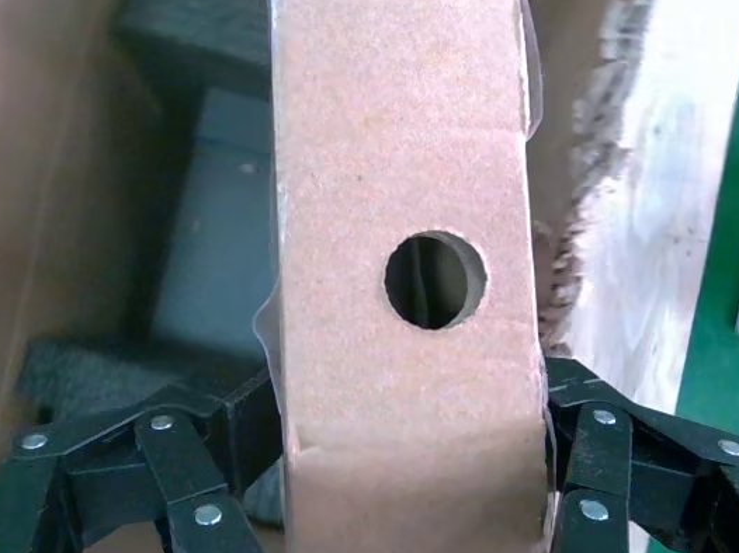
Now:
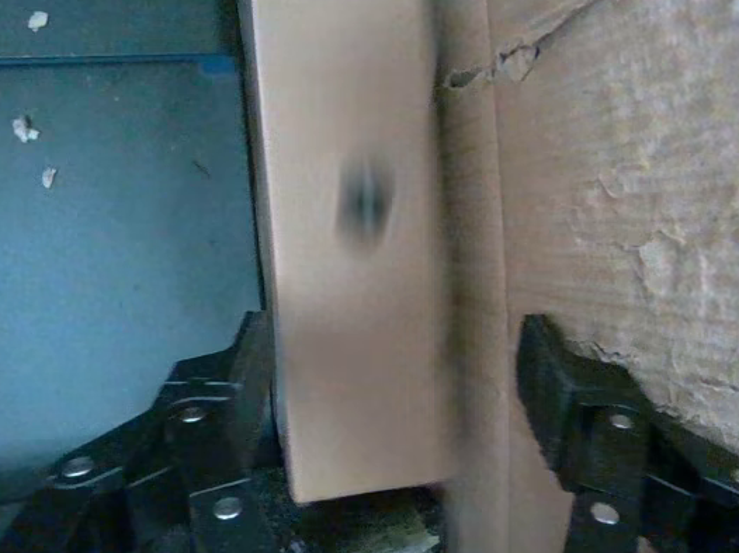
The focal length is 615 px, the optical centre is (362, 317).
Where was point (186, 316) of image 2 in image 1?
hidden
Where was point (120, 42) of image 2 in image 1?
hidden
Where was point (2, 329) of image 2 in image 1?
[222, 270]
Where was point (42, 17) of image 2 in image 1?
hidden
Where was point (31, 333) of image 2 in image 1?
[234, 277]
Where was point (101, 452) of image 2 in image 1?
on the gripper
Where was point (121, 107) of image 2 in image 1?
hidden
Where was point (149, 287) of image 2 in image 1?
hidden
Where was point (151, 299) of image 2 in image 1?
hidden
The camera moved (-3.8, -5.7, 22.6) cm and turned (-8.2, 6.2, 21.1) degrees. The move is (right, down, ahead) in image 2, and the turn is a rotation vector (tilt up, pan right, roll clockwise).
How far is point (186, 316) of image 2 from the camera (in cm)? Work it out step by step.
Match in image 1: hidden, so can't triangulate
Depth by eye ≈ 25.7 cm
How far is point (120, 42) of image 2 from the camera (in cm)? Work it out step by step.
Match in image 1: hidden, so can't triangulate
Depth by eye ≈ 22.6 cm
